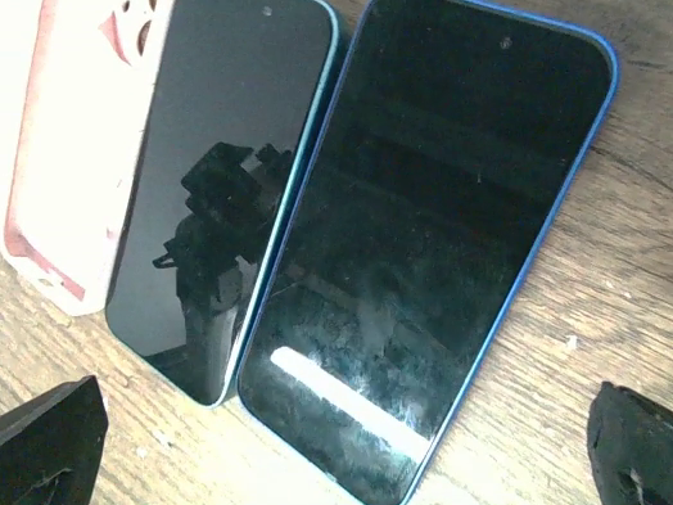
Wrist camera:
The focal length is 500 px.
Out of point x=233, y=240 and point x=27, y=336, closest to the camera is point x=233, y=240.
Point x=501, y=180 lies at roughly 5 in from the camera.
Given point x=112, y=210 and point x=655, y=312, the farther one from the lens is point x=112, y=210.
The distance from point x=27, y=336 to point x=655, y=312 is 11 in.
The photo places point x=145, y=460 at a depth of 9 in.
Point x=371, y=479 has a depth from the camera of 6 in.
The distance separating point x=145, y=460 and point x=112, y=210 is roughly 4 in.
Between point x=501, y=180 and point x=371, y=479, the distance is 4 in.
